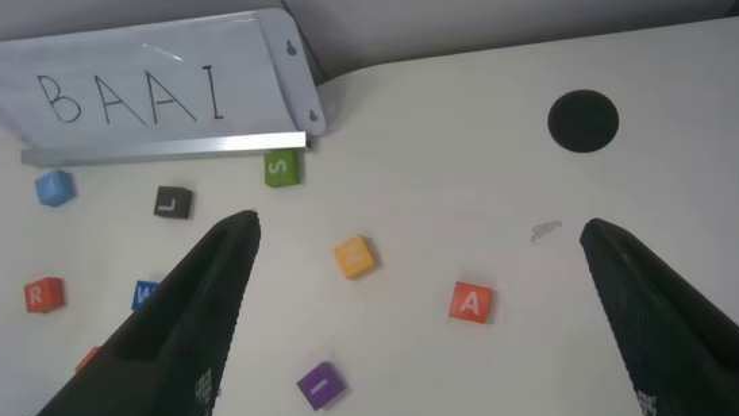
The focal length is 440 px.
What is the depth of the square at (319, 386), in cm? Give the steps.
Actual size ≈ 3.4 cm
Opposite edges: (305, 397), (337, 373)
Apparent size = √((337 − 305)² + (397 − 373)²) = 40 px
Depth = focal length × actual size ÷ apparent size = 440 × 3.4 ÷ 40 = 37.4 cm
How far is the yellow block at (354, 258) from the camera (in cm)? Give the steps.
Actual size ≈ 3.2 cm
Opposite edges: (346, 241), (362, 273)
Apparent size = √((362 − 346)² + (273 − 241)²) = 36 px
Depth = focal length × actual size ÷ apparent size = 440 × 3.2 ÷ 36 = 39.1 cm
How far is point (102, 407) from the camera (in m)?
0.075
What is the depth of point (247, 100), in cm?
39.5
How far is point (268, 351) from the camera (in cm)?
40.6
